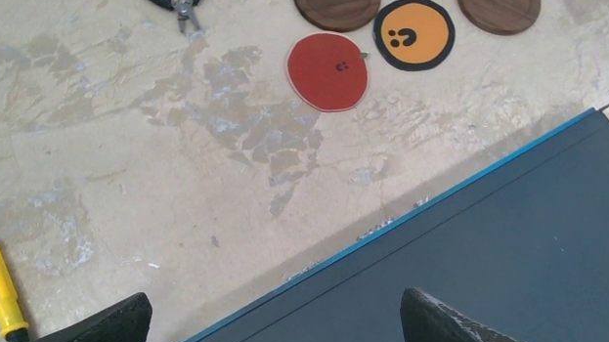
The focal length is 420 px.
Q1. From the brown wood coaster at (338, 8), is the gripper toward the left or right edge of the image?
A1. left

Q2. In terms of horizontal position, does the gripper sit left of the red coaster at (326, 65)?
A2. yes

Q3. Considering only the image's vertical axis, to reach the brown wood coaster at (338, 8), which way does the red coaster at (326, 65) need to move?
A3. up

